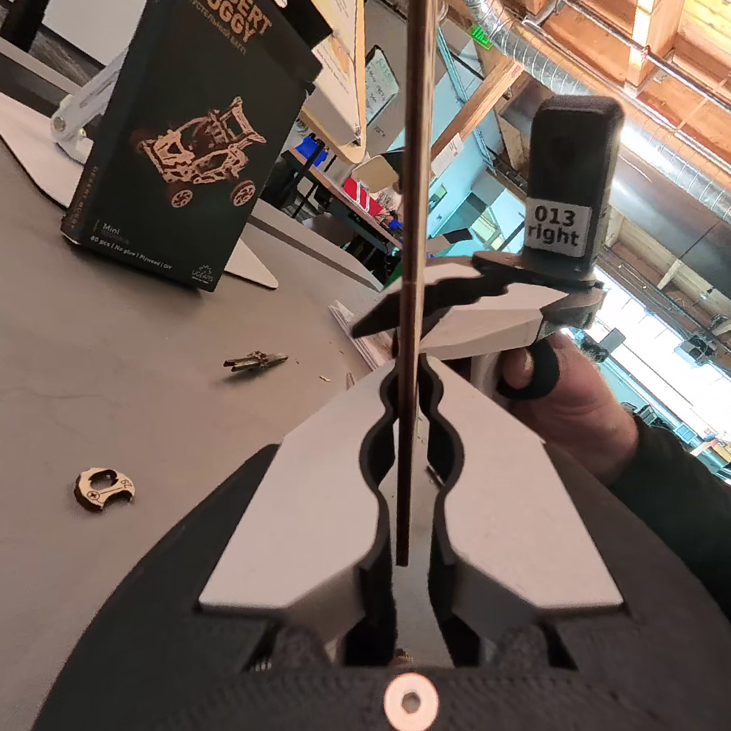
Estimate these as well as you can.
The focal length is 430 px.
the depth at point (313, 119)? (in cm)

42.7

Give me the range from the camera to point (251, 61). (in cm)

29.6

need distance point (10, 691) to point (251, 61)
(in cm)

32.6

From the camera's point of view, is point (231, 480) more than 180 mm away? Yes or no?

No

